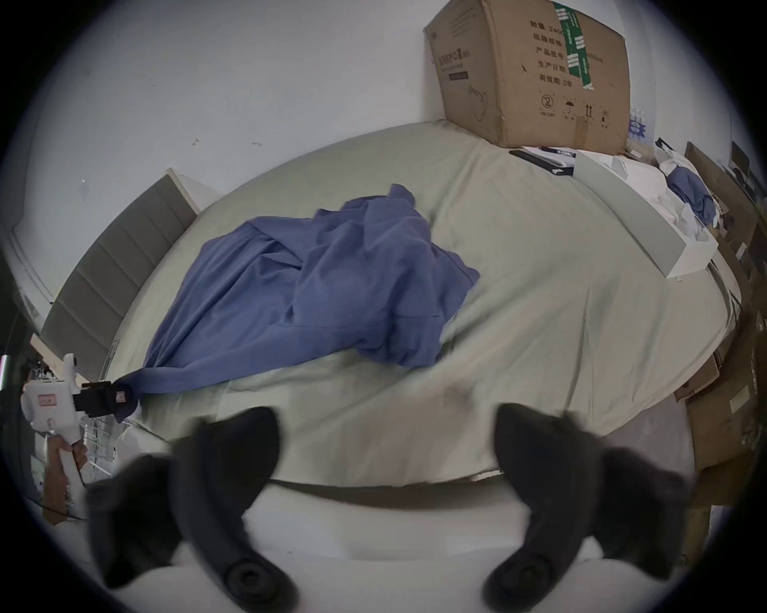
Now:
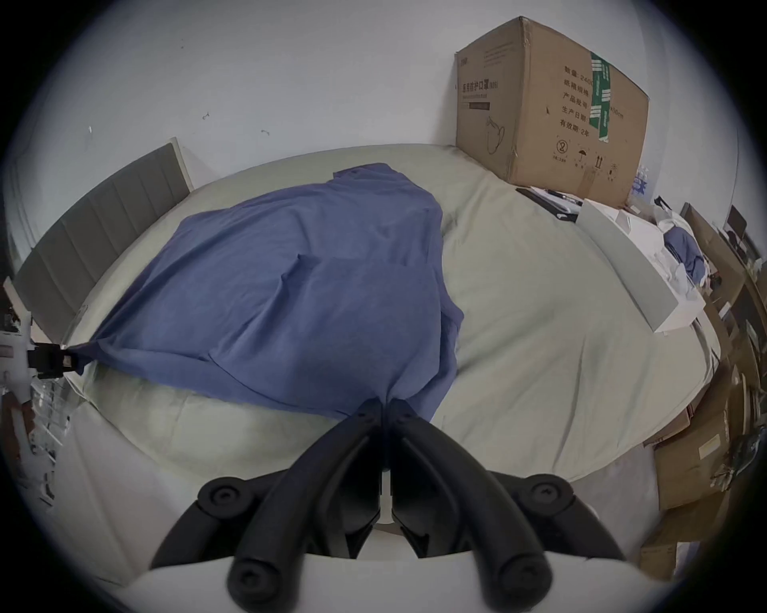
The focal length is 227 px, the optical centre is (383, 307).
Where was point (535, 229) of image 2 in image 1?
[529, 189]
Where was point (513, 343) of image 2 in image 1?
[510, 304]
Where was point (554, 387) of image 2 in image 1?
[556, 343]
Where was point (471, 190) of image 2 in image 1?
[462, 162]
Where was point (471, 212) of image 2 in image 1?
[463, 183]
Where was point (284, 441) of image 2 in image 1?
[308, 418]
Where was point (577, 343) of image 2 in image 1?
[579, 297]
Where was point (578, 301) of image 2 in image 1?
[578, 254]
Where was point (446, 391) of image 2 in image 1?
[445, 356]
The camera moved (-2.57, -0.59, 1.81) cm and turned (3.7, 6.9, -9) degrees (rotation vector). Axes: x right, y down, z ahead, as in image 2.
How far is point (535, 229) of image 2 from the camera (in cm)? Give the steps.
Same point in image 1: (529, 189)
Lens distortion: too large to triangulate
Depth: about 31.5 cm
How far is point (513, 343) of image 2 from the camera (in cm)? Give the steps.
Same point in image 1: (510, 304)
Lens distortion: too large to triangulate
Depth: about 18.1 cm
